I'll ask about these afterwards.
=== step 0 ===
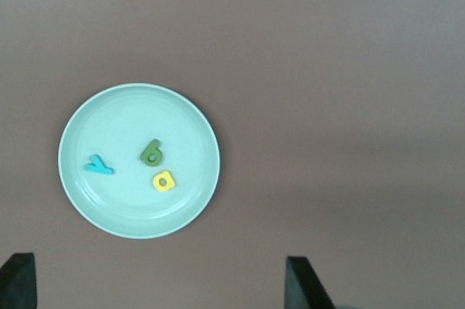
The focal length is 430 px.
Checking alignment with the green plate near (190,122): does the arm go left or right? right
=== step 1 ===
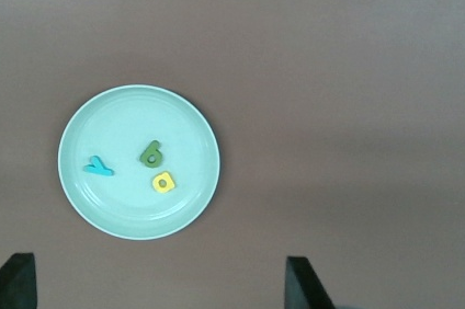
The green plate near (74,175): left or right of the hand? left
